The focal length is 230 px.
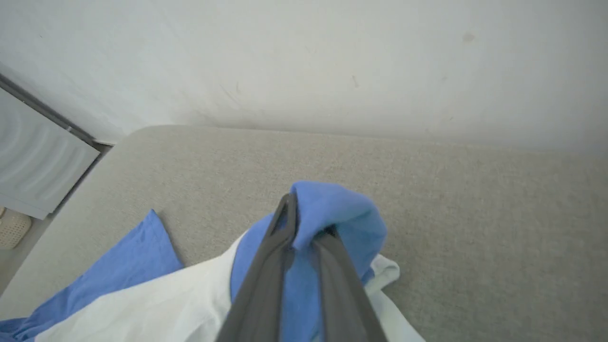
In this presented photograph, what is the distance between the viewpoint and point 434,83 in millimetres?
276

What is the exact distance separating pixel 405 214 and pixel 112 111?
92.3cm

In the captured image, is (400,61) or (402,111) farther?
(402,111)

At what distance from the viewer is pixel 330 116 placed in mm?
393

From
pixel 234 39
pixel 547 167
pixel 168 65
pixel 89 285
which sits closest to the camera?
pixel 547 167

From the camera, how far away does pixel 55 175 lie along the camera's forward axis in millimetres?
1291

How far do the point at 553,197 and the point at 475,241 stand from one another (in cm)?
7.3

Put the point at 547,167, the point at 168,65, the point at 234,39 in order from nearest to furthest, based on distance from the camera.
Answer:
1. the point at 547,167
2. the point at 234,39
3. the point at 168,65

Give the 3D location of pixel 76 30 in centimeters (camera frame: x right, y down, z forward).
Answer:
(-44.1, -27.5, 43.5)

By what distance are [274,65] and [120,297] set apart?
0.329m

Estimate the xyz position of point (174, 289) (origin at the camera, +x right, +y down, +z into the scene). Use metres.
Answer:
(-0.113, 0.105, 0.206)

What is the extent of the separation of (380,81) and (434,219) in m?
0.192

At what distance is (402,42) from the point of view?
248 mm

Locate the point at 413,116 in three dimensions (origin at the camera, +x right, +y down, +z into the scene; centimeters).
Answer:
(15.7, -7.7, 32.9)

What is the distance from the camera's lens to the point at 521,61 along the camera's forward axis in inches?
8.64

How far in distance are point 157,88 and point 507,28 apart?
0.604 metres

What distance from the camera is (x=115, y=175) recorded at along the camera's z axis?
1.321 feet

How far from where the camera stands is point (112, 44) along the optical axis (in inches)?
17.15

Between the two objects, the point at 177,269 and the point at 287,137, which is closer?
the point at 177,269

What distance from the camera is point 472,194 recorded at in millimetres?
191

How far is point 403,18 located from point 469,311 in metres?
0.254

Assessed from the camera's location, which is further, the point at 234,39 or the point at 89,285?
the point at 234,39

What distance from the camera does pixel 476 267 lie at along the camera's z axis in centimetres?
15.6
